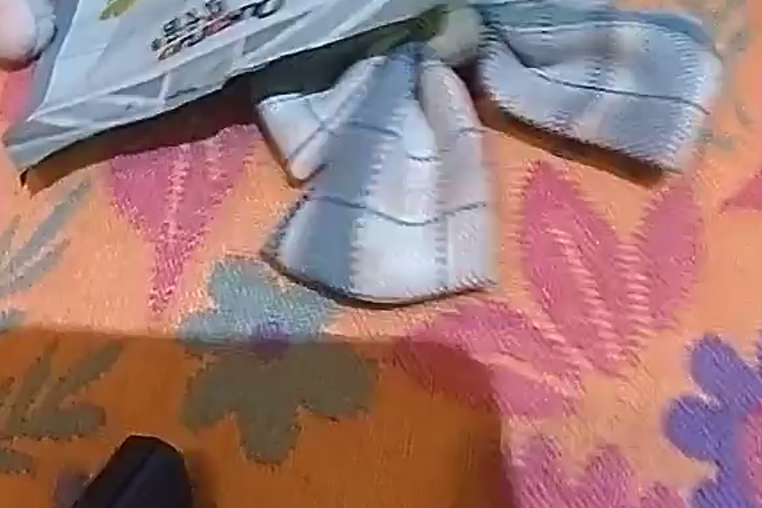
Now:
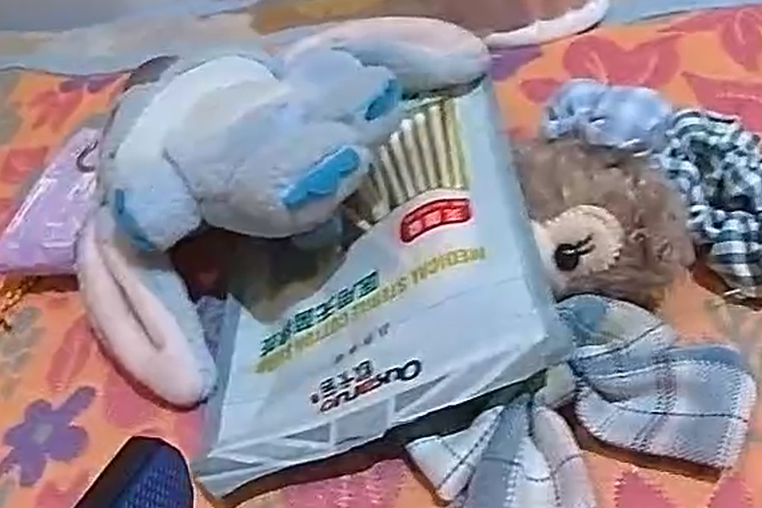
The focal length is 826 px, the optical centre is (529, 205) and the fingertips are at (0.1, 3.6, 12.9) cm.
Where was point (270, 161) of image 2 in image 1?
out of view
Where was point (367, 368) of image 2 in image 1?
[220, 4]
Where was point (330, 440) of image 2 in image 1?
[160, 94]
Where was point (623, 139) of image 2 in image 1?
out of view
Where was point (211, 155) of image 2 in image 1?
out of view
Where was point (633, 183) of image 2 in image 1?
out of view
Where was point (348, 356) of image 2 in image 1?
out of view
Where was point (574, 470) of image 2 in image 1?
[467, 148]
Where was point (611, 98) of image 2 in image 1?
out of view
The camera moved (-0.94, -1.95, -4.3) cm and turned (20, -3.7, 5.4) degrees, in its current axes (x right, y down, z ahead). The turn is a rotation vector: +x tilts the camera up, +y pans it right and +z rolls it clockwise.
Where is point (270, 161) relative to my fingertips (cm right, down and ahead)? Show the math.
Same point in image 1: out of view, so can't triangulate
Estimated depth ≈ 19.1 cm
Right of the camera ≈ -6.2 cm
Down from the camera ≈ -1.1 cm
Offset = (right, down, depth) - fingertips = (-6.2, -1.1, 19.1) - (0.1, 3.6, 12.9) = (-6.3, -4.7, 6.2) cm
Would the fingertips close on that exact spot? no
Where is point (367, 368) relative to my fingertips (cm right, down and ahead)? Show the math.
Same point in image 1: (220, 4)
Lens distortion: too large to triangulate
Estimated depth ≈ 18.7 cm
Right of the camera ≈ -3.8 cm
Down from the camera ≈ 3.8 cm
Offset = (right, down, depth) - fingertips = (-3.8, 3.8, 18.7) - (0.1, 3.6, 12.9) = (-3.9, 0.2, 5.8) cm
Would the fingertips close on that exact spot? no
